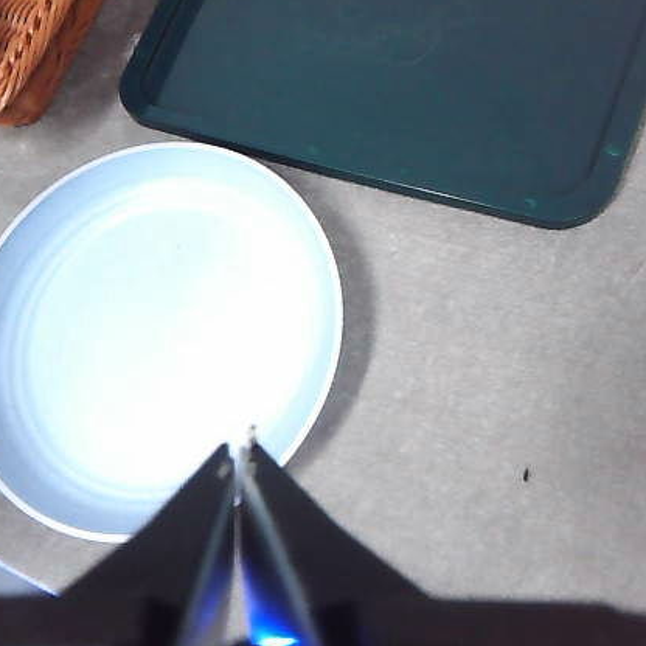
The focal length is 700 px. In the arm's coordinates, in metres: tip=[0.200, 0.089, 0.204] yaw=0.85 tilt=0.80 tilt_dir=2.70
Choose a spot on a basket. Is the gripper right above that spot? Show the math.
Basket: at (22, 33)
Going straight down, the gripper lands at: (359, 564)
Error right in the picture: about -0.147 m
Error up in the picture: about 0.250 m
Picture right, in the arm's axes = (cos(yaw), sin(yaw)) = (cos(0.85), sin(0.85)) = (0.660, 0.751)
Picture up, in the arm's axes = (-sin(yaw), cos(yaw)) = (-0.751, 0.660)
Move = error right * picture right + error up * picture up = -0.147 * (0.660, 0.751) + 0.250 * (-0.751, 0.660) = (-0.285, 0.055) m
New position = tip + move = (0.200, 0.089) + (-0.285, 0.055) = (-0.085, 0.144) m
Distance to move = sqrt((-0.285)^2 + 0.055^2) = 0.290 m
Lined up (within 0.02 m)? 0.290 >= 0.02, so no
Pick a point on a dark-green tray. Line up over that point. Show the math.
Dark-green tray: at (415, 72)
Going straight down, the gripper lands at: (359, 564)
Error right in the picture: about 0.043 m
Error up in the picture: about 0.233 m
Picture right, in the arm's axes = (cos(yaw), sin(yaw)) = (cos(0.85), sin(0.85)) = (0.660, 0.751)
Picture up, in the arm's axes = (-sin(yaw), cos(yaw)) = (-0.751, 0.660)
Move = error right * picture right + error up * picture up = 0.043 * (0.660, 0.751) + 0.233 * (-0.751, 0.660) = (-0.147, 0.186) m
New position = tip + move = (0.200, 0.089) + (-0.147, 0.186) = (0.053, 0.275) m
Distance to move = sqrt((-0.147)^2 + 0.186^2) = 0.237 m
Already lined up (within 0.02 m)? 0.237 >= 0.02, so no
